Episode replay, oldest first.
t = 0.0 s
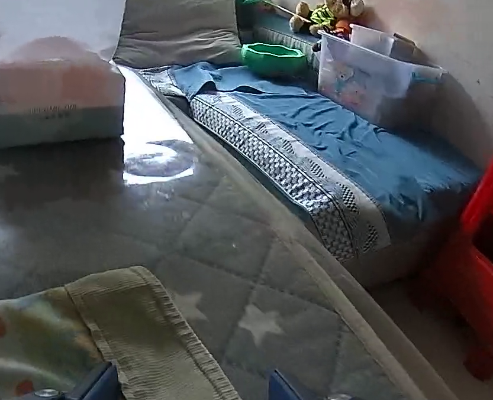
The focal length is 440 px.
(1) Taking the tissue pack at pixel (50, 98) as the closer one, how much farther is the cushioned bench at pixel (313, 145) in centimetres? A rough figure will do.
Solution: 91
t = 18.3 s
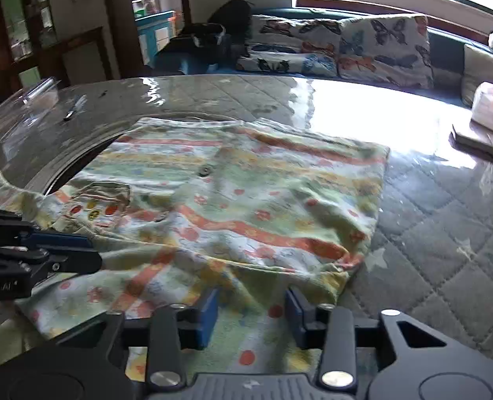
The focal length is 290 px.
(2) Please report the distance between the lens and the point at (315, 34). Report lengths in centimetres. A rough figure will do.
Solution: 155
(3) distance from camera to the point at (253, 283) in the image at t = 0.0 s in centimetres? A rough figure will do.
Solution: 23
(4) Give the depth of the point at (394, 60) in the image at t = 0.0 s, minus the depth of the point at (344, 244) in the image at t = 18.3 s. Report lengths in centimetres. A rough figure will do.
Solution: 118
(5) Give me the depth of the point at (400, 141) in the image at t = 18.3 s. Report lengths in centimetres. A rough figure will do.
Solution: 32
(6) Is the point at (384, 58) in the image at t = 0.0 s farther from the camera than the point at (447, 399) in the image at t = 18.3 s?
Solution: yes
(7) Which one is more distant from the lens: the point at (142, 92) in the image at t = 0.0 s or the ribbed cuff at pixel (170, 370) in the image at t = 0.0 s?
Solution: point at (142, 92) in the image at t = 0.0 s
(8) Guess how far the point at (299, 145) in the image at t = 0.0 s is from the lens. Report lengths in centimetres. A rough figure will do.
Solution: 120
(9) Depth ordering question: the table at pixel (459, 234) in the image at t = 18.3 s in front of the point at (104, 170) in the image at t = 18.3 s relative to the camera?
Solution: yes
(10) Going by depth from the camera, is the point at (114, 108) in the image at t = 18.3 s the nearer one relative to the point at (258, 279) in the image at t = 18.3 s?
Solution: no
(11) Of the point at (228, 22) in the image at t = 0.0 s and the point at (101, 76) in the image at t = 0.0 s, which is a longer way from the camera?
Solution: point at (228, 22) in the image at t = 0.0 s
